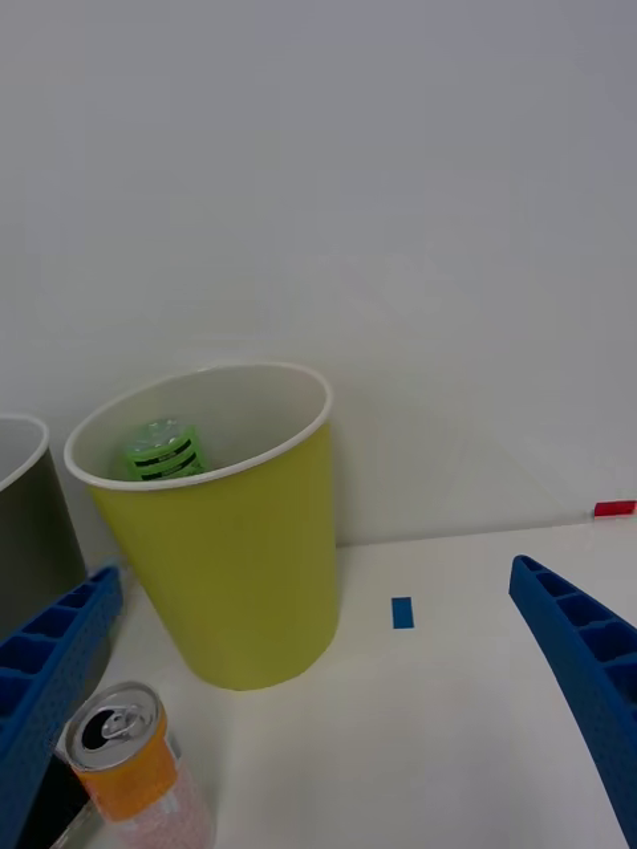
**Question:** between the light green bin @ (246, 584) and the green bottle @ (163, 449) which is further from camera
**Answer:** That's the green bottle.

